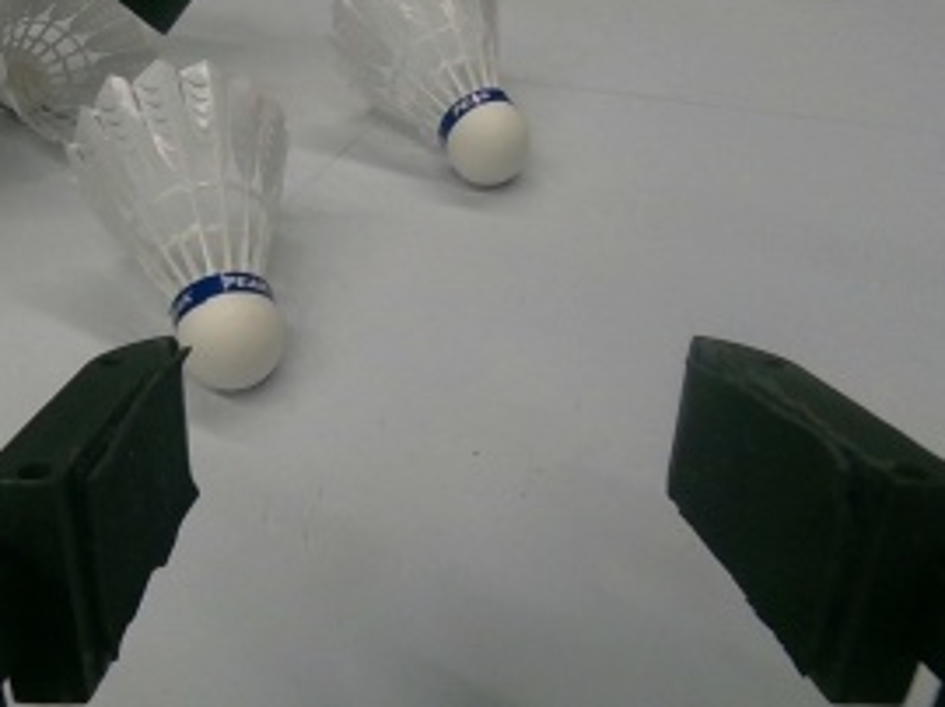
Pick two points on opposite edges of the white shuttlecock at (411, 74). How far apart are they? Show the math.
Physical span ≈ 4.8 cm
Edges: (358, 87), (495, 54)
Span in pixels = sqrt((495 - 358)^2 + (87 - 54)^2) = 141 px
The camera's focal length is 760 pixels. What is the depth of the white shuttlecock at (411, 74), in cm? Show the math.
Distance = focal length * physical span / span in pixels = 760 * 4.8 / 141 = 25.9 cm
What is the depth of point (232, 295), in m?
0.18
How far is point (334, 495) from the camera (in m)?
0.17
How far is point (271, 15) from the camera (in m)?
0.38
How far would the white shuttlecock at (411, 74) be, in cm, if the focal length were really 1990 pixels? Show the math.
Distance = focal length * physical span / span in pixels = 1990 * 4.8 / 141 = 67.7 cm
